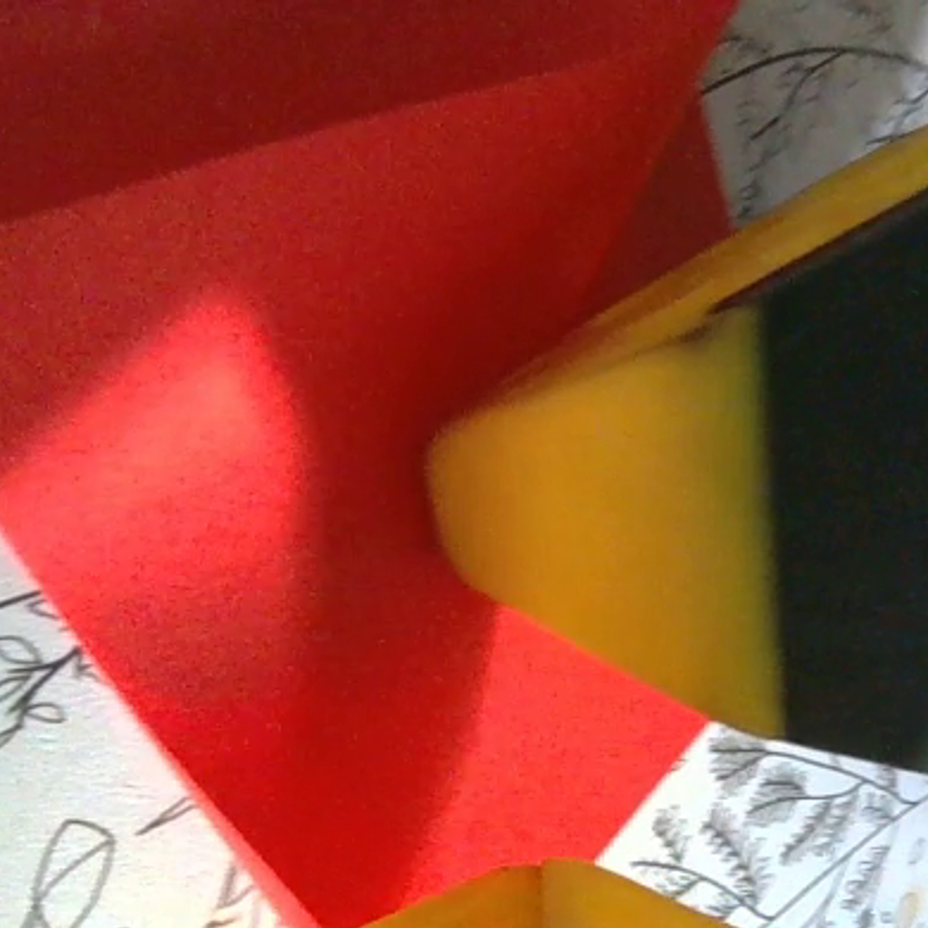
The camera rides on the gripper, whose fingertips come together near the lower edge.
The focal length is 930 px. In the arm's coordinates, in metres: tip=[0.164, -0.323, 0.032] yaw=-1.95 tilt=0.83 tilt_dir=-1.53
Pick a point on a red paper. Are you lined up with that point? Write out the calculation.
Red paper: at (182, 262)
Going straight down, the gripper lands at: (442, 861)
Gap right in the picture ≈ -0.027 m
Gap up in the picture ≈ 0.062 m
Picture right, in the arm's axes = (cos(yaw), sin(yaw)) = (cos(-1.95), sin(-1.95)) = (-0.370, -0.929)
Picture up, in the arm's axes = (-sin(yaw), cos(yaw)) = (0.929, -0.370)
Move = gap right × picture right + gap up × picture up = -0.027 × (-0.370, -0.929) + 0.062 × (0.929, -0.370) = (0.068, 0.002) m
Target = tip + move = (0.164, -0.323) + (0.068, 0.002) = (0.232, -0.321) m
Length of the move = √(0.068² + 0.002²) = 0.068 m
Lined up (within 0.02 m)? 0.068 ≥ 0.02, so no
